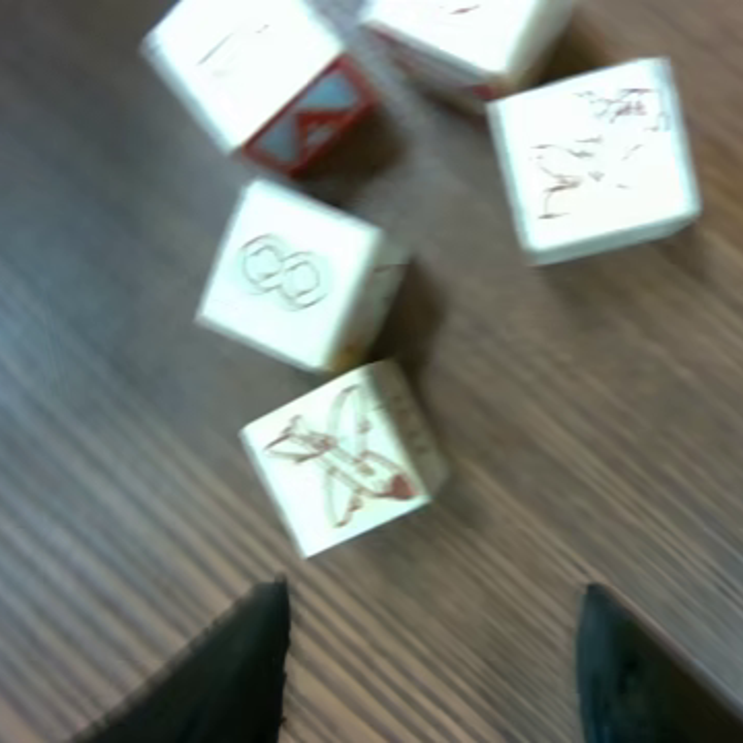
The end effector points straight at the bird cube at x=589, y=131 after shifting 28 millimetres to the right and 60 millimetres up.
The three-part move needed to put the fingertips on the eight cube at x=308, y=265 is 25 millimetres to the left, 35 millimetres up and 55 millimetres forward.
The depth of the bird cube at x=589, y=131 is 121 millimetres.
